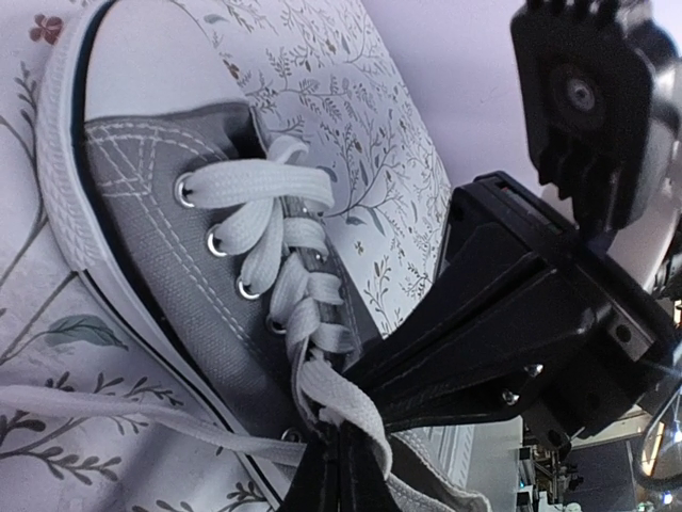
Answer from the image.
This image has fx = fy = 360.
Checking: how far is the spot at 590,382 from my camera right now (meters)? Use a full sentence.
Measured from the camera, the spot at 590,382 is 0.10m away.

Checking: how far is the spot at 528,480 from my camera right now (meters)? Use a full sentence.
Measured from the camera, the spot at 528,480 is 0.65m away.

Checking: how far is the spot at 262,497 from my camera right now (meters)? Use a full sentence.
Measured from the camera, the spot at 262,497 is 0.12m away.

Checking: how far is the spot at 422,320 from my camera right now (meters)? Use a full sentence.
Measured from the camera, the spot at 422,320 is 0.10m away.

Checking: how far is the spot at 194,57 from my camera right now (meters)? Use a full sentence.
Measured from the camera, the spot at 194,57 is 0.10m away.

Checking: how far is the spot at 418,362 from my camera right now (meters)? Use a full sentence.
Measured from the camera, the spot at 418,362 is 0.09m away.

